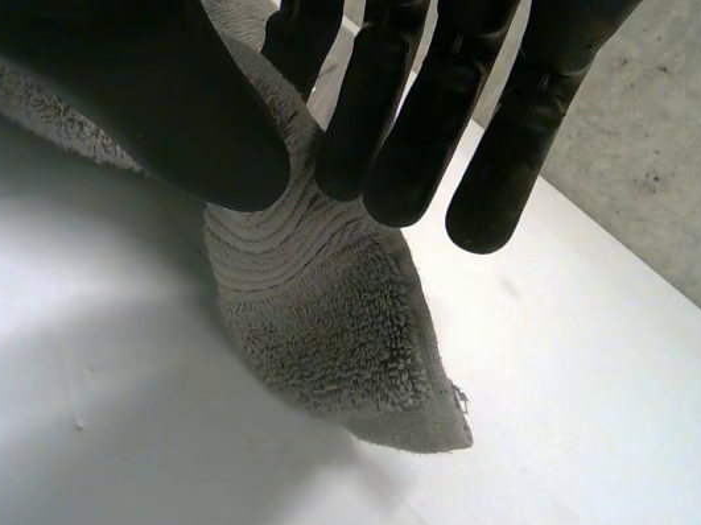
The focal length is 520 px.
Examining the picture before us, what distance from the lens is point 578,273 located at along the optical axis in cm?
47.5

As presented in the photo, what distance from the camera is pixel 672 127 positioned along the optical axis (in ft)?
1.900

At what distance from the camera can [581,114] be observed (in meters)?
0.623

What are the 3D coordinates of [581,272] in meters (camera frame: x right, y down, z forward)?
(0.207, 0.008, 0.480)

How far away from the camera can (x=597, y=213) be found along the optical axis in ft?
2.092

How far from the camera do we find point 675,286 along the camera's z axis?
610 millimetres

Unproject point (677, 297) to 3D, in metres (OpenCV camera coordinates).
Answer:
(0.358, 0.038, 0.589)

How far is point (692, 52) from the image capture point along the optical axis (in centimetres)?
55.4

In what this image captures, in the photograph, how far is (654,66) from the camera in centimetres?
57.5

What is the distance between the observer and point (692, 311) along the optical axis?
22.72 inches

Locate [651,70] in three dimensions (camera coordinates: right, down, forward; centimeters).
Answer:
(33.0, -21.2, 57.7)

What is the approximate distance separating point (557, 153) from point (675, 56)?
15.3 centimetres

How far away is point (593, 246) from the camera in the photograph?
1.845ft
